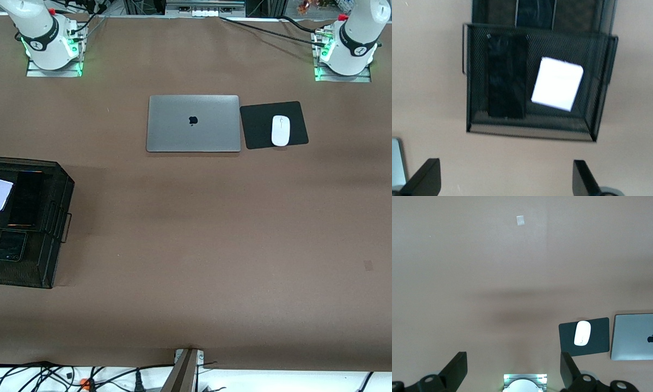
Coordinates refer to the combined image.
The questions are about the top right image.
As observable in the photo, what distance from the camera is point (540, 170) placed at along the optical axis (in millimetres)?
650

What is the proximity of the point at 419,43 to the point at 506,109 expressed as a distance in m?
0.266

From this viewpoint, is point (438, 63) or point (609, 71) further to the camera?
point (438, 63)

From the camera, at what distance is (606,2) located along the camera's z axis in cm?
42.1

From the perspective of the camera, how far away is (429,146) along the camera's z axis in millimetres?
629

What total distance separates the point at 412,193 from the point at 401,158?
1.974 ft

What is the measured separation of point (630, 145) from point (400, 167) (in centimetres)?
62.1

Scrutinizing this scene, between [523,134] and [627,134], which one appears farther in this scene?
[627,134]

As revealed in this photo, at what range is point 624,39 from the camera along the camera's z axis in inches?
20.45

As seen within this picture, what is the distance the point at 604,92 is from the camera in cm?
41.9

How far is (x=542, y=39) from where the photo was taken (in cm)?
39.8

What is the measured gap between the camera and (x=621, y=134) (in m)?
0.606

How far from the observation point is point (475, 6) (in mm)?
403

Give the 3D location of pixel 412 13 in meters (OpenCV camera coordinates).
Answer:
(-0.243, -0.189, 0.506)

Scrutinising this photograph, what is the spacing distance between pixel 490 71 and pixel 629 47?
0.327m

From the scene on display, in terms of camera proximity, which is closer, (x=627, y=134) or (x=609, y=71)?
(x=609, y=71)

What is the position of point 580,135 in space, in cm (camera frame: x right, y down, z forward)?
(11.4, 7.3, 46.3)

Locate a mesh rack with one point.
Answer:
[538,132]
